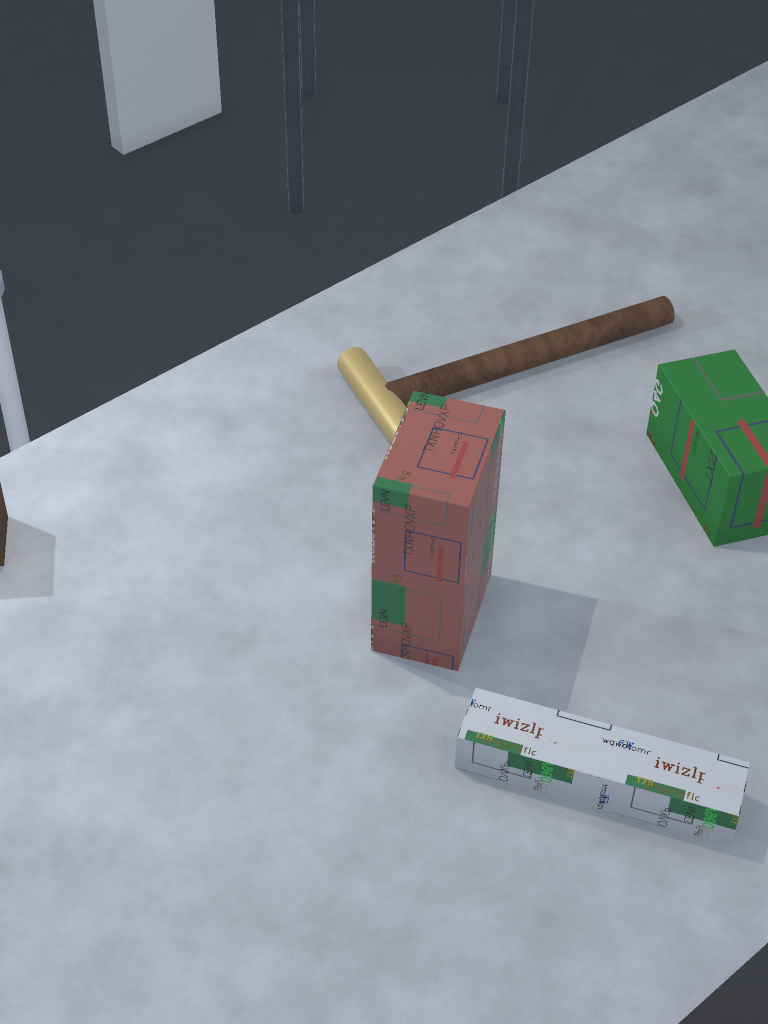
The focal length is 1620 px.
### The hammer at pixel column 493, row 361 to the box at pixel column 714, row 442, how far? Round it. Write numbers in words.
twenty-two centimetres

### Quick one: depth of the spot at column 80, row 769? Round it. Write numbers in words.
one hundred seven centimetres

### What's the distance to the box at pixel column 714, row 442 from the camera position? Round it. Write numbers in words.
one hundred eighteen centimetres

